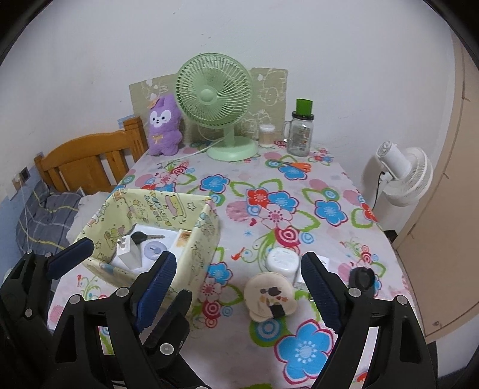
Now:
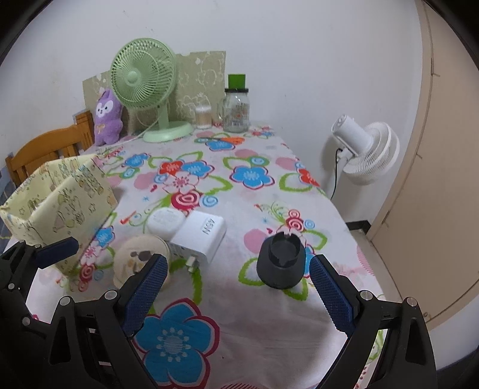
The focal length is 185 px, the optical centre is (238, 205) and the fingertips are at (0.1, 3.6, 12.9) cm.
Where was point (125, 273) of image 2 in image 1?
[261, 308]
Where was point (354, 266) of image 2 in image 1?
[400, 288]
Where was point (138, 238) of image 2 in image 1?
[261, 276]
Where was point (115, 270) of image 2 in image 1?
[249, 307]
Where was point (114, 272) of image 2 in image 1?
[249, 309]
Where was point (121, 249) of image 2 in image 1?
[248, 287]
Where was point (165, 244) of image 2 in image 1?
[287, 281]
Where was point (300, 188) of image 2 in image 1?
[365, 224]
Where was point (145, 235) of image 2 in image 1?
[266, 272]
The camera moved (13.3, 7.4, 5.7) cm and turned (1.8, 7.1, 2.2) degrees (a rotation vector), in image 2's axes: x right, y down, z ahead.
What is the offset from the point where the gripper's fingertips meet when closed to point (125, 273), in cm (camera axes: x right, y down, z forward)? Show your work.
Match in image 1: (261, 308)
Lens distortion: too large to triangulate
Depth: about 16.5 cm
Right of the camera: about -12.3 cm
Down from the camera: about 7.5 cm
Offset = (right, down, depth) - fingertips = (-12.3, 7.5, 16.5) - (0.1, 3.6, 12.9) = (-12.4, 3.9, 3.6) cm
Is that point where the fingertips would close? no
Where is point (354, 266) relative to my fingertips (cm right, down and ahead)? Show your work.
Match in image 1: (400, 288)
Lens distortion: too large to triangulate
Depth: about 18.6 cm
Right of the camera: about 14.4 cm
Down from the camera: about 7.6 cm
Offset = (right, down, depth) - fingertips = (14.4, 7.6, 18.6) - (0.1, 3.6, 12.9) = (14.3, 4.0, 5.7) cm
Is that point where the fingertips would close? no
